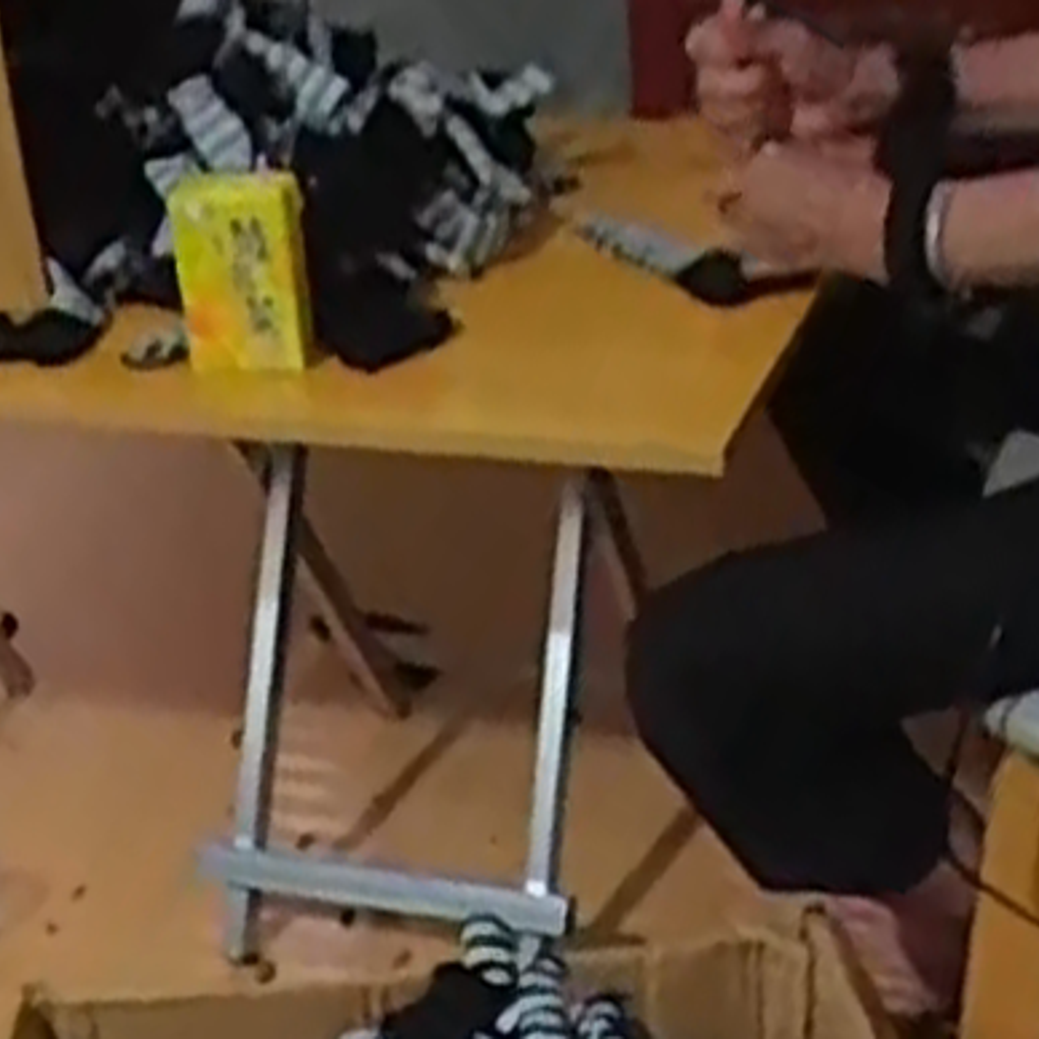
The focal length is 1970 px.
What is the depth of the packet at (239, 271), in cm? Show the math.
Opposite edges: (231, 173), (248, 372)
Actual size ≈ 10.7 cm
Size in the image = √((248 − 231)² + (372 − 173)²) = 200 px
Distance from the camera = focal length × actual size ÷ size in the image = 1970 × 10.7 ÷ 200 = 105.4 cm
